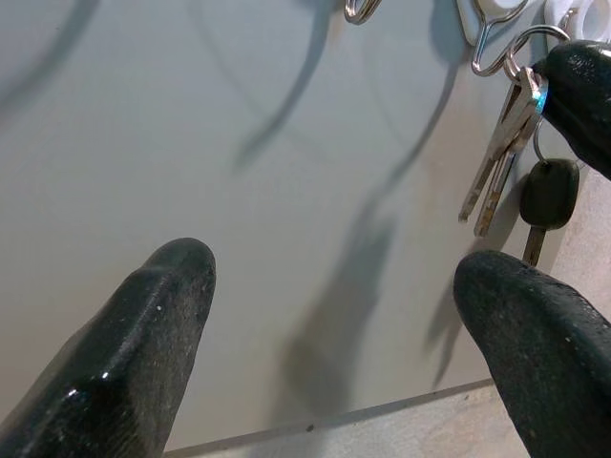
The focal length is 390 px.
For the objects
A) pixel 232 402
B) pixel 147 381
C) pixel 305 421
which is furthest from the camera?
pixel 305 421

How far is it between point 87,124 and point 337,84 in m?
0.074

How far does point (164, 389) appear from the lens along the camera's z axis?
0.230ft

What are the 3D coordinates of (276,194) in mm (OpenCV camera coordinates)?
(-12, -10, 129)

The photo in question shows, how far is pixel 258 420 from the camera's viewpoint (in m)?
0.157

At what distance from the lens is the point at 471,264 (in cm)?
9.6

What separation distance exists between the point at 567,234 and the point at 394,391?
13.5cm

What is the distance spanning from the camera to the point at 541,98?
0.119m

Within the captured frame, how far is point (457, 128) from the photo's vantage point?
0.156m

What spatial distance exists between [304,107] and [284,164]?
0.063 ft

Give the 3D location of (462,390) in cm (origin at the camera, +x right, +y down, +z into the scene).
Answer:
(8.8, 9.7, 22.6)

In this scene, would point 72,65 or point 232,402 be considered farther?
point 232,402

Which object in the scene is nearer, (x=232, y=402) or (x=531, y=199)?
(x=232, y=402)

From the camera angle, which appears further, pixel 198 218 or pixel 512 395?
pixel 198 218

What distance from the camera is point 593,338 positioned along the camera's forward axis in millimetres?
61

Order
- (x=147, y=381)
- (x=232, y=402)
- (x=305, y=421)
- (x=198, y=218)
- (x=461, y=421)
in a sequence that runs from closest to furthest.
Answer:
(x=147, y=381)
(x=198, y=218)
(x=232, y=402)
(x=305, y=421)
(x=461, y=421)

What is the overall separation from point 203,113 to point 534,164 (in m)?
0.157

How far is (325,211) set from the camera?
0.139 m

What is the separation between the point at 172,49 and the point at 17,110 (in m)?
0.040

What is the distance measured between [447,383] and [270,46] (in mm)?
193

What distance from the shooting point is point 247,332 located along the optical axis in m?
0.139

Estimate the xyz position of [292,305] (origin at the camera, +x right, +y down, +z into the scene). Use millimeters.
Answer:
(-7, 30, 145)

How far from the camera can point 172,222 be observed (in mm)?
115
